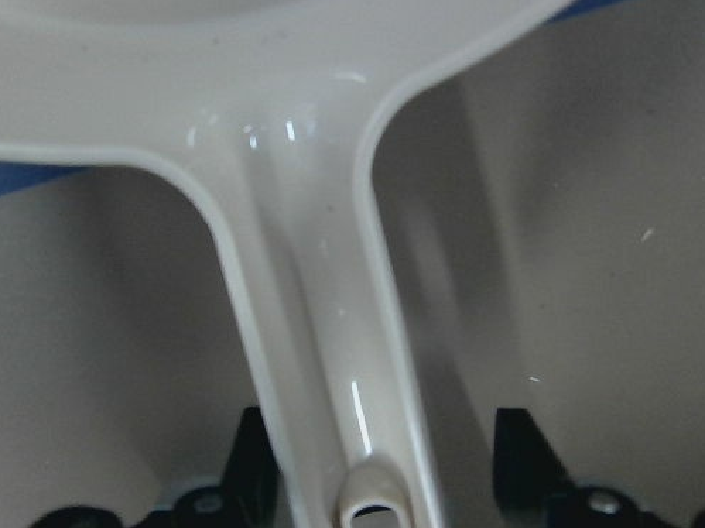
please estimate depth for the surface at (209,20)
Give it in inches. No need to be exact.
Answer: About 7 in.
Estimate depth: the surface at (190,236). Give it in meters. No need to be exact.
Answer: About 0.19 m.
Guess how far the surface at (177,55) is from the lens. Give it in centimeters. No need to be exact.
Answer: About 16 cm.
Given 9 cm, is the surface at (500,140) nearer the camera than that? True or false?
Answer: False.
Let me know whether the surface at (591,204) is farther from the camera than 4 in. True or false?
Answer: True.
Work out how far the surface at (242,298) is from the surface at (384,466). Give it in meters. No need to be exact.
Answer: About 0.05 m.
